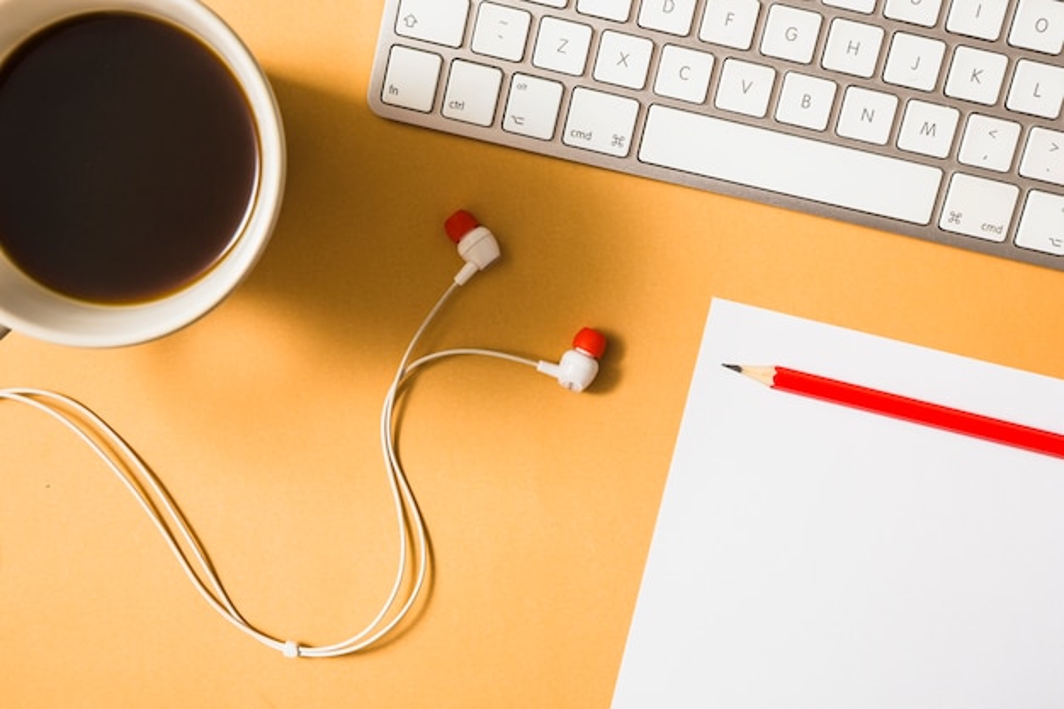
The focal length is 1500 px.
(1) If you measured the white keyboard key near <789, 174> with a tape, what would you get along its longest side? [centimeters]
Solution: 8.9 cm.
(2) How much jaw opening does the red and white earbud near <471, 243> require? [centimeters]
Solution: 1.1 cm.
